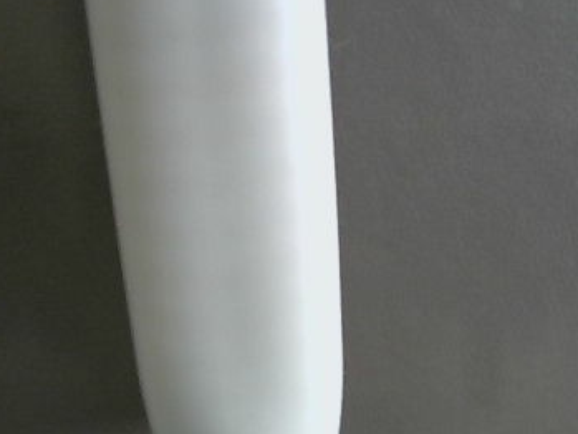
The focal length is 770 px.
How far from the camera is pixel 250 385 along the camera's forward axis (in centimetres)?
14.1

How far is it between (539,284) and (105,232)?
0.368 ft

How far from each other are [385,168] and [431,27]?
0.04 m

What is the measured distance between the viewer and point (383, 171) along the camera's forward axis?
0.19m

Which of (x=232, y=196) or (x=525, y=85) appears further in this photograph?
(x=525, y=85)

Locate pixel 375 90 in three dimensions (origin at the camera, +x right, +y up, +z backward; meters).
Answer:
(0.021, 0.031, -0.187)

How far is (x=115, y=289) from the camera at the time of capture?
7.86 inches

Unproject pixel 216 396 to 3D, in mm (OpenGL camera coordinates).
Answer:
(-13, -33, -141)

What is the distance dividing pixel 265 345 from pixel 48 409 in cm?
9.5

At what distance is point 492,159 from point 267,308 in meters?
0.08

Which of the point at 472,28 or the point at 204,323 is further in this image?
the point at 472,28

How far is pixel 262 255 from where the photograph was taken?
0.14 m

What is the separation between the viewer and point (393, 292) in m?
0.20

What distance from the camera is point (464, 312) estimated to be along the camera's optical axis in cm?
20.0

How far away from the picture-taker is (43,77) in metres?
0.19

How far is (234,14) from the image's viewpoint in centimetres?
12.9

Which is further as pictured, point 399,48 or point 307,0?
point 399,48

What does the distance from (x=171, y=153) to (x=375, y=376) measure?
0.327 feet

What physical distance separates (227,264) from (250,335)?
14mm

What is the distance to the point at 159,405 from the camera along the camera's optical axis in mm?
145

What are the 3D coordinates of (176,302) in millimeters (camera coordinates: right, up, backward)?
(-20, -15, -138)
